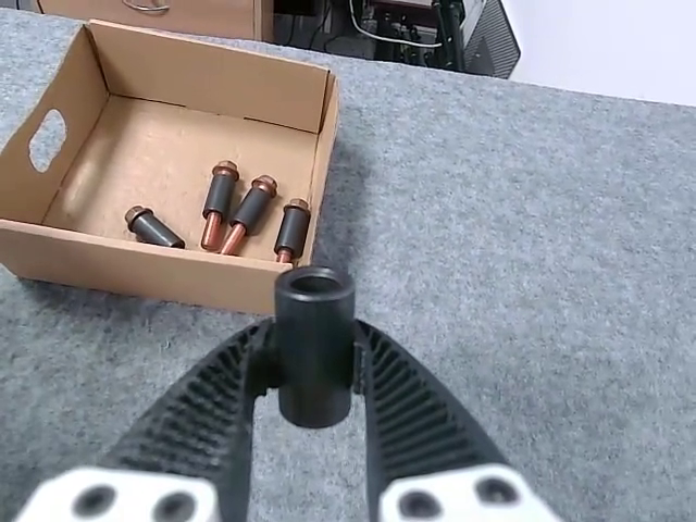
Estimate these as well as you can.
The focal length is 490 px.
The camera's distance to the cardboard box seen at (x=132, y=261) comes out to 0.290 m.
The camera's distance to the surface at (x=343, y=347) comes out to 0.125 m.
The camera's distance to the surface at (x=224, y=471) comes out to 0.083 m.
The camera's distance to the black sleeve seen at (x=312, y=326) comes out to 0.119 m.
